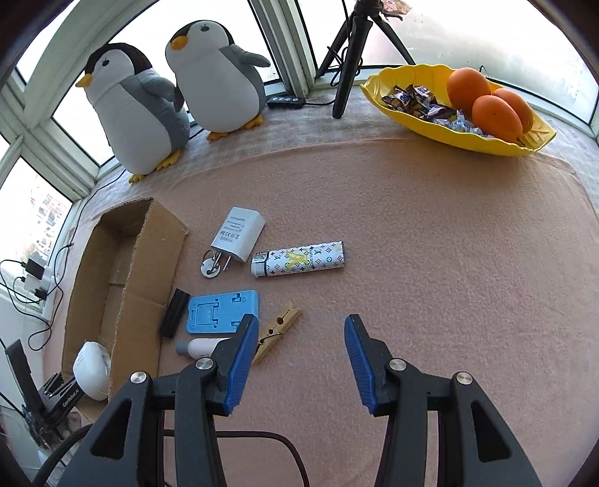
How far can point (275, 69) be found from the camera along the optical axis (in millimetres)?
316

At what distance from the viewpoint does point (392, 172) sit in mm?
219

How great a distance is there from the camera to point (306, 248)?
19.7cm

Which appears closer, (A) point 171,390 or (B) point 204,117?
(A) point 171,390

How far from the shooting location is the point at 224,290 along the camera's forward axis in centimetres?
21.2

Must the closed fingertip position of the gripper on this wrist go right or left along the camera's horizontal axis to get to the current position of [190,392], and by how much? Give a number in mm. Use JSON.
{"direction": "left", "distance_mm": 36}

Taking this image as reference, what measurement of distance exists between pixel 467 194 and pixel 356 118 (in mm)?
181

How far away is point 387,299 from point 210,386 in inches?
5.70

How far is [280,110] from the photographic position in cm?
32.9

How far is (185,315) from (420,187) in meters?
0.271

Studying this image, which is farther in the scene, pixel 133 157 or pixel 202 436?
pixel 133 157

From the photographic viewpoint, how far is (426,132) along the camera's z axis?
0.187 m

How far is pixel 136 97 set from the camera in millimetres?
235

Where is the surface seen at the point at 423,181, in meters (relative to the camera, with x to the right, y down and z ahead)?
(0.127, -0.082, 0.205)

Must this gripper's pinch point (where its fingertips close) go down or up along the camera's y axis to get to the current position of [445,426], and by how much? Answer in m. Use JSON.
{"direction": "down", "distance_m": 0.020}

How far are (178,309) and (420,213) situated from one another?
0.252 meters

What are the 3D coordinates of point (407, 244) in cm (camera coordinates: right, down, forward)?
(9.2, -1.4, 18.5)

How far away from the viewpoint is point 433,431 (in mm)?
118

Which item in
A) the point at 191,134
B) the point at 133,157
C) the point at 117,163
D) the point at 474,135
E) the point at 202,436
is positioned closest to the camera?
the point at 202,436

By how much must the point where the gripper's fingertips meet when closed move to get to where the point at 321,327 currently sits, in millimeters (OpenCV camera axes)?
(15, 16, 47)

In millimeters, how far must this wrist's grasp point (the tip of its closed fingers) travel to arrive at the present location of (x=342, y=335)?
55

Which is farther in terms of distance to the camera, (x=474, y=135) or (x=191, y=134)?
(x=191, y=134)

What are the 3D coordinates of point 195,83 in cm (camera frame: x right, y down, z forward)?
(-15.4, -26.1, 24.0)

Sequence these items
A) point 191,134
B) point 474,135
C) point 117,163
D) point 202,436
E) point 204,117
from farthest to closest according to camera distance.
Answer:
point 117,163, point 191,134, point 204,117, point 474,135, point 202,436

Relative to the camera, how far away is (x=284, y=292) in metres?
0.197

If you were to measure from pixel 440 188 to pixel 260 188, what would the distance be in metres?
0.196

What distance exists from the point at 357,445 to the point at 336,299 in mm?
122
